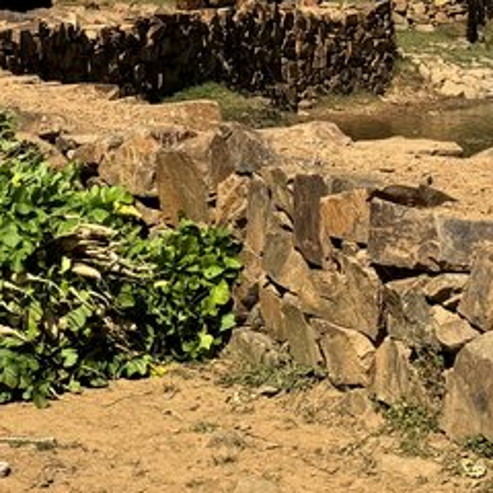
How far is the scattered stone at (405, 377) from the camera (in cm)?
409.4
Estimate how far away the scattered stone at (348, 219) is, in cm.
426.2
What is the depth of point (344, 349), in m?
4.30
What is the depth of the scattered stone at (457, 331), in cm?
387.6
